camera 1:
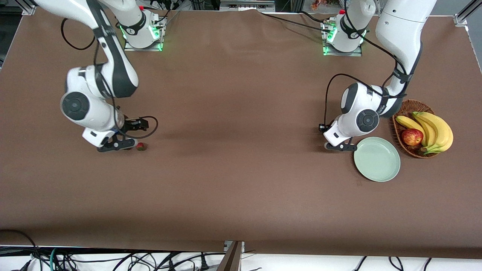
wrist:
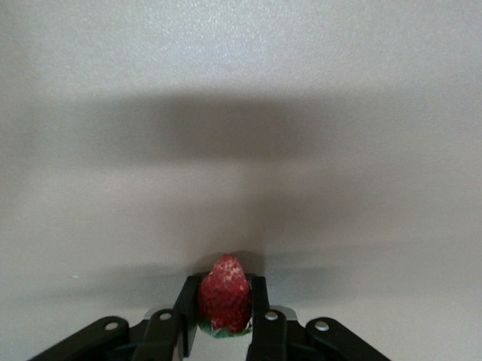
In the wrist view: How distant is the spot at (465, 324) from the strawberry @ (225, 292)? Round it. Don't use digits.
six inches
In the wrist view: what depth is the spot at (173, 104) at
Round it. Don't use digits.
five inches
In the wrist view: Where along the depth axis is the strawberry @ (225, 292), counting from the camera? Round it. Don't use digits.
five inches
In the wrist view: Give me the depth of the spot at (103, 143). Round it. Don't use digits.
five inches
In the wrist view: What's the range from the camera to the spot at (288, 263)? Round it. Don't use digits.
six inches
